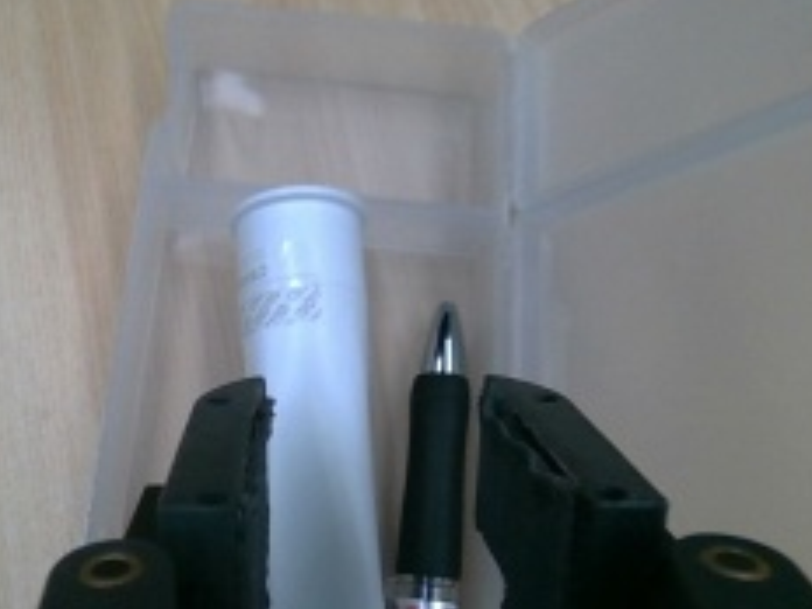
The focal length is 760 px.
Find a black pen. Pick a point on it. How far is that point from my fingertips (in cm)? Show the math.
Where the fingertips would meet: pixel (370, 429), depth ≈ 11.2 cm
Black pen: pixel (428, 568), depth ≈ 13.6 cm
Ahead = object depth - fingertip depth = 13.6 - 11.2 = 2.4 cm
Right of the fingertips ≈ 1.2 cm
Down from the fingertips ≈ 2.6 cm
Distance = sqrt(ahead^2 + right^2 + down^2) = sqrt(2.4^2 + 1.2^2 + 2.6^2) = 3.7 cm
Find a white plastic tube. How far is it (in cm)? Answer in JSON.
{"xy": [299, 225], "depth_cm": 13.6}
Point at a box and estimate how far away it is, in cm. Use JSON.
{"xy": [694, 180], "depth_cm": 17.3}
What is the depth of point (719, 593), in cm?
6.4
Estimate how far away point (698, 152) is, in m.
0.175
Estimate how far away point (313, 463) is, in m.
0.130
